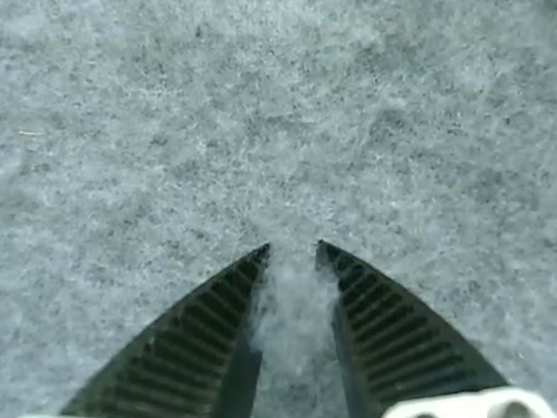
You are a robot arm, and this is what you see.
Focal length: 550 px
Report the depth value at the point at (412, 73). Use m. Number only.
0.134

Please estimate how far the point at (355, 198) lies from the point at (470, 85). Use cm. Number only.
4.0

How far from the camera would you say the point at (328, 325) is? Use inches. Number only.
5.3

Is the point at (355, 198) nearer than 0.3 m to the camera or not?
yes

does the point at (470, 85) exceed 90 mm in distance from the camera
yes

